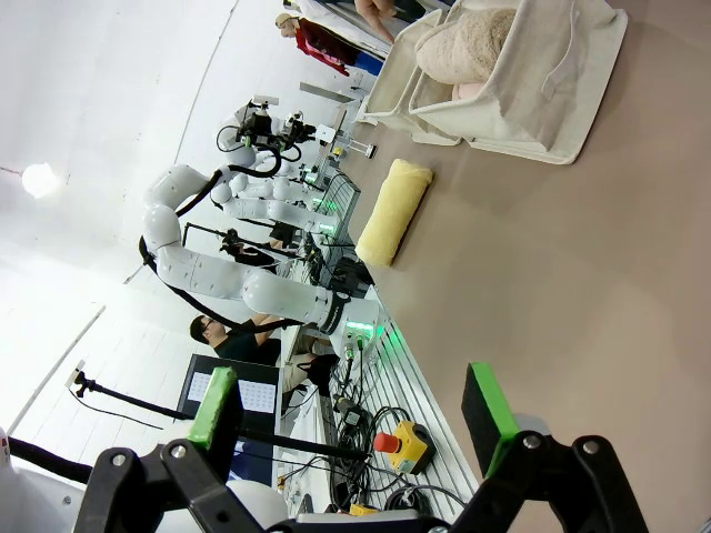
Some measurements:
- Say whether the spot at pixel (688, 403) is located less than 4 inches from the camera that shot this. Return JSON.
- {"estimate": false}
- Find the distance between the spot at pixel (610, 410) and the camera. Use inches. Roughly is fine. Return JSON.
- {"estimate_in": 10}
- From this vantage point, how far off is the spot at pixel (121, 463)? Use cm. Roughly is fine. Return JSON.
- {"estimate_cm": 8}
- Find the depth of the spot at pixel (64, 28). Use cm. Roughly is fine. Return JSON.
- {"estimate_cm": 326}
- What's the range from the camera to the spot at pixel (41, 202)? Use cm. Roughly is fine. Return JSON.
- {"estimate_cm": 383}
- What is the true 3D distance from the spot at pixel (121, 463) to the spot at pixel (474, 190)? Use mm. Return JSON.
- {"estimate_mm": 575}
